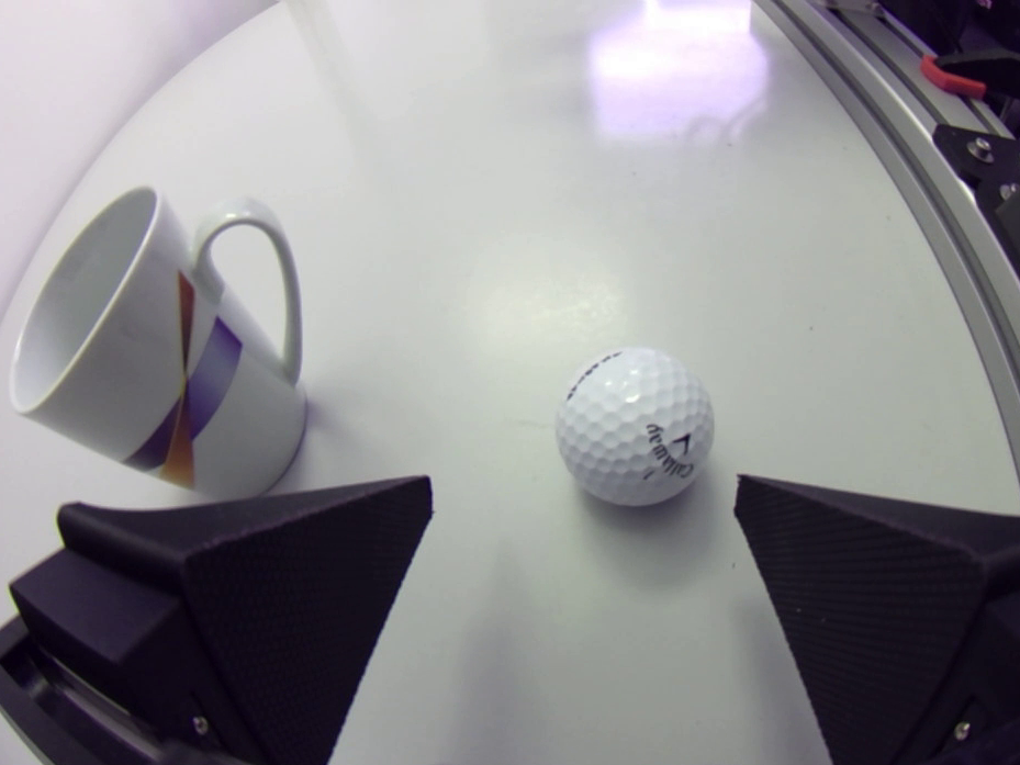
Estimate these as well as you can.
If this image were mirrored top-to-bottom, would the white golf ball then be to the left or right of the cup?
right
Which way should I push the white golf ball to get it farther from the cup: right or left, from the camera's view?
right
